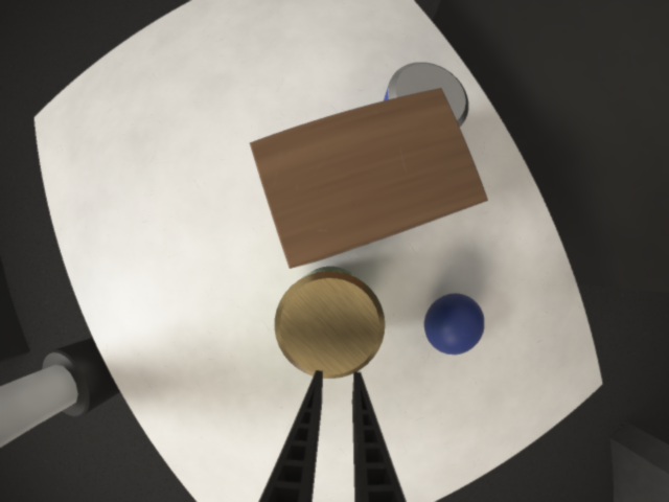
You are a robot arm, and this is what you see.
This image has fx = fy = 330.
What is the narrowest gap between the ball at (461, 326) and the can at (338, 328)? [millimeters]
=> 54
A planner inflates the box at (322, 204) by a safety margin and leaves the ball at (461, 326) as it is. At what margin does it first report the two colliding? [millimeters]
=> 69
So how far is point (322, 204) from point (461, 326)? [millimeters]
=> 190
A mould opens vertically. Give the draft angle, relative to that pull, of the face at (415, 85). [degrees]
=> 90
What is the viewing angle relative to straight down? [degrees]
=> 1
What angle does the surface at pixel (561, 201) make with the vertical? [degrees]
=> 0
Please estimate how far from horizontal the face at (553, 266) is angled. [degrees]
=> 0
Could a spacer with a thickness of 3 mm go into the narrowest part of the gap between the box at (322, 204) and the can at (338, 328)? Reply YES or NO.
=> YES
